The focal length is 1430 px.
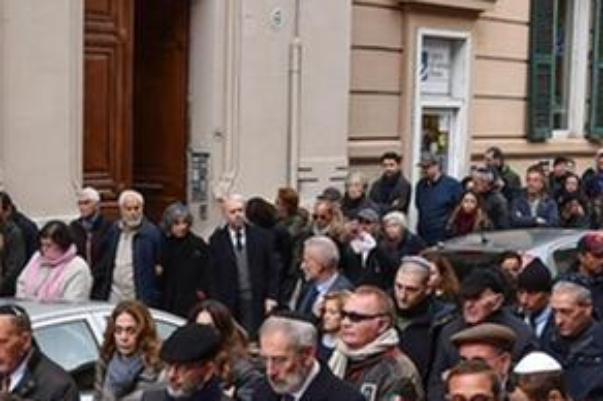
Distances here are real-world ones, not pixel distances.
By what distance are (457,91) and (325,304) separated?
12.4 meters

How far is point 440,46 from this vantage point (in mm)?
20037

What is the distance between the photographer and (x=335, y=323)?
7805mm

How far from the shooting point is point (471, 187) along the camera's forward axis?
16184mm

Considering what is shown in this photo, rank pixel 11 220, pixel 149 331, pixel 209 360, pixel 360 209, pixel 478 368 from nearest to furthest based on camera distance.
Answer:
pixel 478 368, pixel 209 360, pixel 149 331, pixel 11 220, pixel 360 209

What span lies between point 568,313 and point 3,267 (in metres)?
5.08

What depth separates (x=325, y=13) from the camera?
16.6 metres

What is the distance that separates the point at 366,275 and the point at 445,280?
9.63 ft

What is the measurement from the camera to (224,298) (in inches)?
474

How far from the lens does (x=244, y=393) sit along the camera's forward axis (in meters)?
6.91

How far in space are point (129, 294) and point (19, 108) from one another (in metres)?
2.59

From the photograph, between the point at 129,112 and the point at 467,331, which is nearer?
the point at 467,331

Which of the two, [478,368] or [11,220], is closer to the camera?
[478,368]

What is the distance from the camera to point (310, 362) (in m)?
5.78

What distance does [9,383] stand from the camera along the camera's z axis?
23.0ft

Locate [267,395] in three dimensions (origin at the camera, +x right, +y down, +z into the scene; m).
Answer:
(-0.14, 0.80, 5.82)

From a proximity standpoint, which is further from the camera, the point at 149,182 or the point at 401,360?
the point at 149,182

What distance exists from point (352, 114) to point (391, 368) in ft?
39.0

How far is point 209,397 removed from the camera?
19.8 feet

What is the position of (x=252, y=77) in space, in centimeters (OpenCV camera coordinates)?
(-53, -135, 1577)

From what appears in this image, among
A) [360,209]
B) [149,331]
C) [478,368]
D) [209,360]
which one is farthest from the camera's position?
[360,209]

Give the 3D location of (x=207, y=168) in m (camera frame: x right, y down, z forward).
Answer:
(-1.03, -0.35, 15.71)

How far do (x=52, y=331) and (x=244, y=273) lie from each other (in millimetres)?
4150
